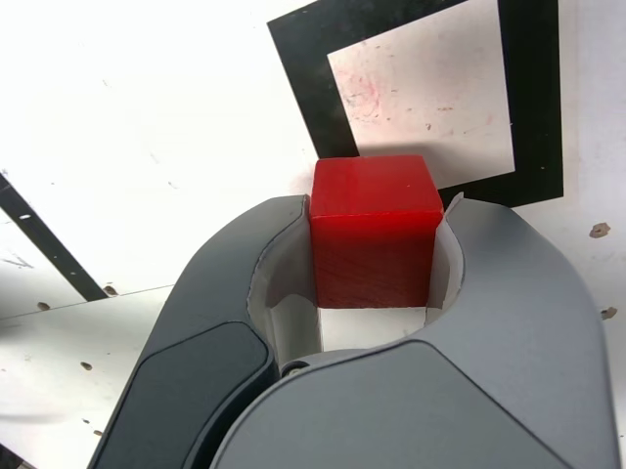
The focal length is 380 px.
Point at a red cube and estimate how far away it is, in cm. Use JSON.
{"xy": [377, 209], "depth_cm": 11.3}
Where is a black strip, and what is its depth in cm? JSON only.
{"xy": [16, 207], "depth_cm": 21.9}
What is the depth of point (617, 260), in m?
0.179
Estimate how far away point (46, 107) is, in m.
0.180
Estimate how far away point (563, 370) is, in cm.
5.7
